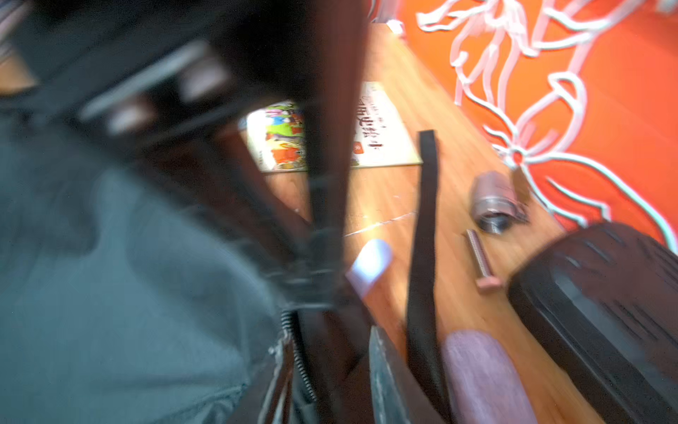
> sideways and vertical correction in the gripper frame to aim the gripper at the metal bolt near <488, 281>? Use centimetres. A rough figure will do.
To center the metal bolt near <488, 281> on the tool axis, the gripper moves 15 centimetres to the right and 8 centimetres down.
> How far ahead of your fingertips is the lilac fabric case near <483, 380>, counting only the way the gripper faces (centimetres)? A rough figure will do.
4 centimetres or so.
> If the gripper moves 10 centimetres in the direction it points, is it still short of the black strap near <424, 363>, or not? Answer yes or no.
no
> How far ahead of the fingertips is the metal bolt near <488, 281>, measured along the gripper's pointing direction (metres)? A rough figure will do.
0.11 metres more.
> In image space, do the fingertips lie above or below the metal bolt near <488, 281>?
In the 2D image, the fingertips are below the metal bolt near <488, 281>.
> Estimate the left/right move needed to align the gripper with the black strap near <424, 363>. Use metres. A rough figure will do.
It comes to 0.08 metres to the right.
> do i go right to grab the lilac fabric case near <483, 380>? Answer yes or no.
yes
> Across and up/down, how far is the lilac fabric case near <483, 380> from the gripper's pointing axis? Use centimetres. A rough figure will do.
Move the gripper 11 centimetres to the right and 9 centimetres down.
